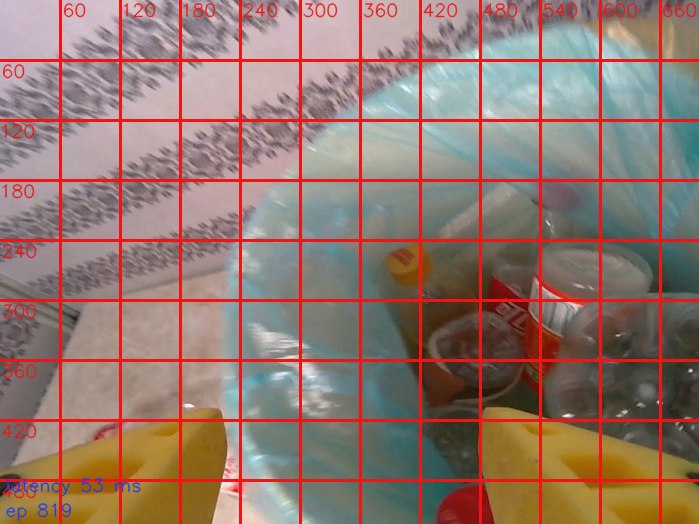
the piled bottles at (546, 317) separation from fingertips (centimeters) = 18.9
